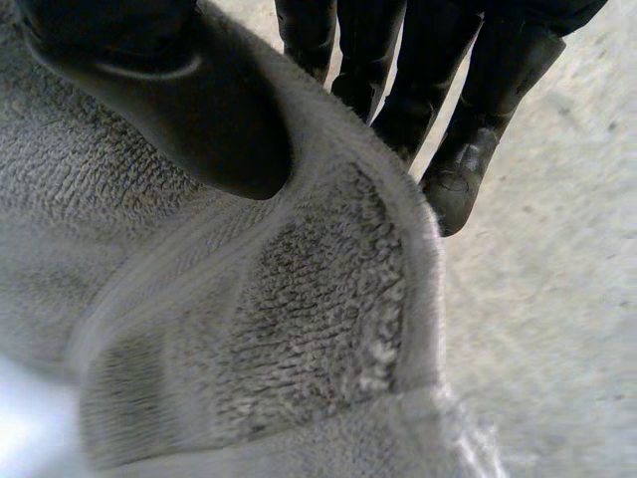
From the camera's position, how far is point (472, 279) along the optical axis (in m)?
0.610

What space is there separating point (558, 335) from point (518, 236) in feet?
0.509

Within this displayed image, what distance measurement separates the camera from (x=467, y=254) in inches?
24.04

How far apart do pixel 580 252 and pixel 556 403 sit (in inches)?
8.96

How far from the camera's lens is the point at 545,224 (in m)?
0.571

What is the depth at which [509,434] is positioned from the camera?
602mm

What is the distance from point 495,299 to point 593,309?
13.0 cm

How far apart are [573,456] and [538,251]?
0.307m

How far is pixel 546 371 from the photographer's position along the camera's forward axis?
1.901 feet

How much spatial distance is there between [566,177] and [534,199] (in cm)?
5.0

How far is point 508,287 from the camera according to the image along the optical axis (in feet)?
1.944

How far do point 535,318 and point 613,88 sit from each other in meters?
0.337

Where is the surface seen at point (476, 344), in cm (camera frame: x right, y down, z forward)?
(25.3, 17.0, 61.3)

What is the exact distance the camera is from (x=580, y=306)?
56.0 cm

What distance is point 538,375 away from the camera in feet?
1.914

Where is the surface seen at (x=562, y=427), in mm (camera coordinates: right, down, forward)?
(368, 285, 576)

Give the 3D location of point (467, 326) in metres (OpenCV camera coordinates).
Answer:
(0.240, 0.143, 0.616)

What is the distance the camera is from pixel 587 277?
55.6 cm
